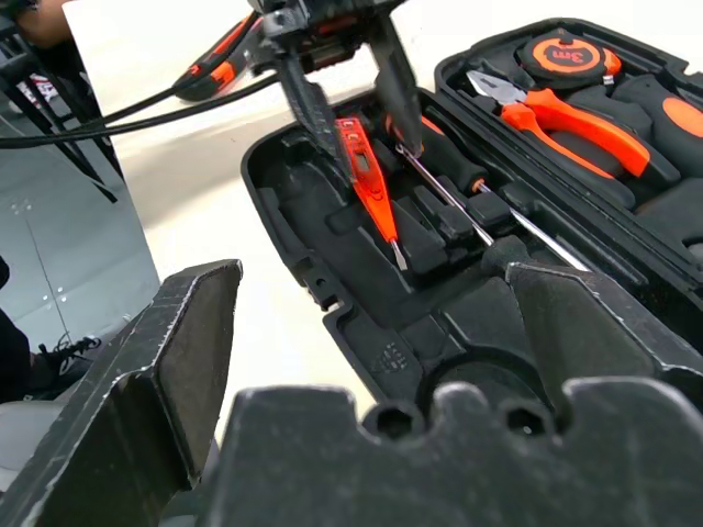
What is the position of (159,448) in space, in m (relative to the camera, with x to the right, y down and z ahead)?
(-0.028, 0.027, 0.063)

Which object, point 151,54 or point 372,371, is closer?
point 372,371

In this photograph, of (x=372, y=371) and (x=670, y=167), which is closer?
(x=372, y=371)

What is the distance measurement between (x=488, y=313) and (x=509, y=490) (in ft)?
0.539

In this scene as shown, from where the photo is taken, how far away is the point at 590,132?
0.852 feet

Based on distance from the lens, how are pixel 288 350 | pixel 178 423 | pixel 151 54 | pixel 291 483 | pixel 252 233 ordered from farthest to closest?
pixel 151 54
pixel 252 233
pixel 288 350
pixel 178 423
pixel 291 483

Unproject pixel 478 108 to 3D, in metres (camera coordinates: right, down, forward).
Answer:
(0.081, -0.096, 0.275)

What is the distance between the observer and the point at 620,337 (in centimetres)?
6.4

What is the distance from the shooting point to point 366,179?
0.245m

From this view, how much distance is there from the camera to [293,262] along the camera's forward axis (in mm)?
219

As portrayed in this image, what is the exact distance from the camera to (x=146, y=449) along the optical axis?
61mm

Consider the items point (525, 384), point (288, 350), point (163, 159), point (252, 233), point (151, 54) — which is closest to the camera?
point (525, 384)

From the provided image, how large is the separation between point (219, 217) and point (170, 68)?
0.707 feet

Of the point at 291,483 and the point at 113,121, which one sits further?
the point at 113,121

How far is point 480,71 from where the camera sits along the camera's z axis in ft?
1.032

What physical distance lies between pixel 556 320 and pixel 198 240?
0.232m

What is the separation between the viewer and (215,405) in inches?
3.04

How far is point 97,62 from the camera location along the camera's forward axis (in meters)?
0.433

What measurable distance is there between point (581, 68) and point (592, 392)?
0.307 metres

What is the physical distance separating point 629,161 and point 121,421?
0.916 ft

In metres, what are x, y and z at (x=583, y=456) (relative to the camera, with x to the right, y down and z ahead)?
(0.024, 0.020, 0.045)

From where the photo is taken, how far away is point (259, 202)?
24.7 centimetres

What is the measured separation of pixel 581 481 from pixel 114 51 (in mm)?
533
